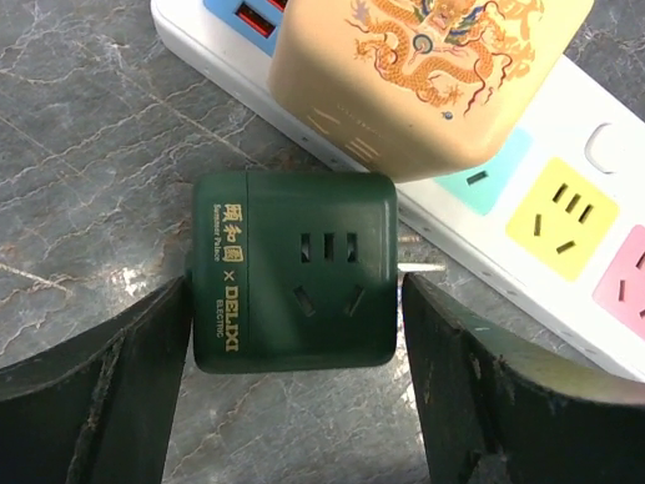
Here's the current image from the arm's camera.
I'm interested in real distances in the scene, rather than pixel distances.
How far apart, point to point, are the spot at (x=258, y=435) and the spot at (x=228, y=39)? Roughly is fine. Tell me briefly.
Answer: ~14 centimetres
How far apart, point to point, are the spot at (x=220, y=84) and the spot at (x=412, y=38)? Roughly is fine. Tell me briefly.
Answer: ~9 centimetres
How far apart, point to point, are the spot at (x=197, y=60) and the spot at (x=237, y=397)? Roughly is fine. Tell me briefly.
Answer: ~12 centimetres
how much deeper in the frame is the spot at (x=220, y=84) than the spot at (x=412, y=38)
Roughly is fine. Tell me briefly.
Answer: Around 7 centimetres, I think.
What is the distance between the camera and the spot at (x=228, y=39)? Roughly is fine. Tell me briefly.
Answer: Roughly 15 centimetres from the viewpoint.
Of the two, the spot at (x=197, y=60) and the spot at (x=237, y=397), which one is farther back? Tell me briefly.
Answer: The spot at (x=237, y=397).
